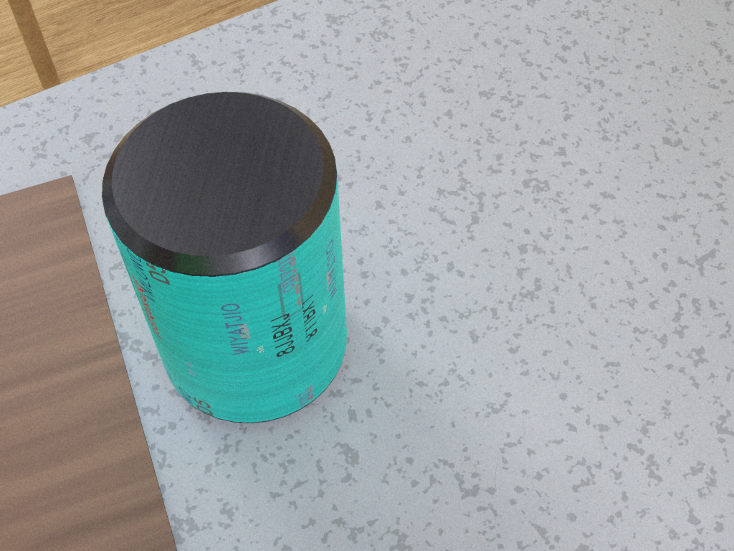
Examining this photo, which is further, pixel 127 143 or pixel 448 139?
pixel 448 139

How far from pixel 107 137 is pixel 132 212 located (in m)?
0.176

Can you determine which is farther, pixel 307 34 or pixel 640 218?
pixel 307 34

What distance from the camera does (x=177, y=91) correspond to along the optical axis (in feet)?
1.567

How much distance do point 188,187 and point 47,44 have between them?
1.385 m

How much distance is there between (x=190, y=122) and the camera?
1.046 ft

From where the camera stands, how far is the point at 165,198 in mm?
302

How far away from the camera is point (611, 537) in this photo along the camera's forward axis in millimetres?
354

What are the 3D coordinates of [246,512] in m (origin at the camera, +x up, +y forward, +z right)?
(-0.087, 0.360, -0.044)

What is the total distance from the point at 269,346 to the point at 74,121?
19.8cm

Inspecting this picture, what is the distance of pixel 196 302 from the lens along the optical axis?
0.998ft

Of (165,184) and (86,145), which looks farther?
(86,145)

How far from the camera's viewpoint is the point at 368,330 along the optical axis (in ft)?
1.320

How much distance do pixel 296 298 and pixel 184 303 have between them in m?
0.036

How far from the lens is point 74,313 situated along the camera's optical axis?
0.406m

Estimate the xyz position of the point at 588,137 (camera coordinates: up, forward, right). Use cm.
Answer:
(6.4, 45.8, 10.3)

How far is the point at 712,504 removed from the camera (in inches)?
14.16
